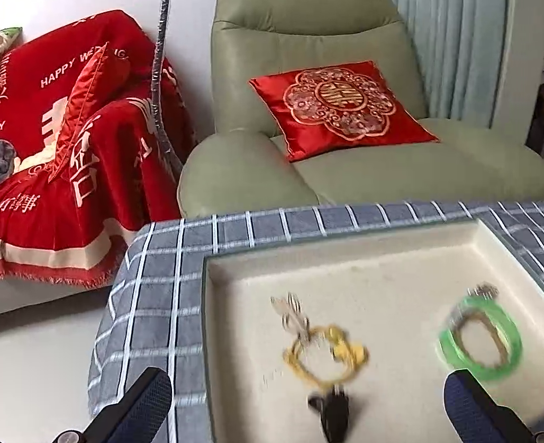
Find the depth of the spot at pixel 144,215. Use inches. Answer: approx. 29.9 inches
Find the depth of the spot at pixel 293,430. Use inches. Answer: approx. 6.9 inches
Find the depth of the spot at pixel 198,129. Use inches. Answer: approx. 58.8 inches
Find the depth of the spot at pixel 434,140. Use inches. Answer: approx. 32.0 inches
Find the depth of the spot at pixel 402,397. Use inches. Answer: approx. 7.3 inches
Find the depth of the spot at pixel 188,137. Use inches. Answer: approx. 54.0 inches
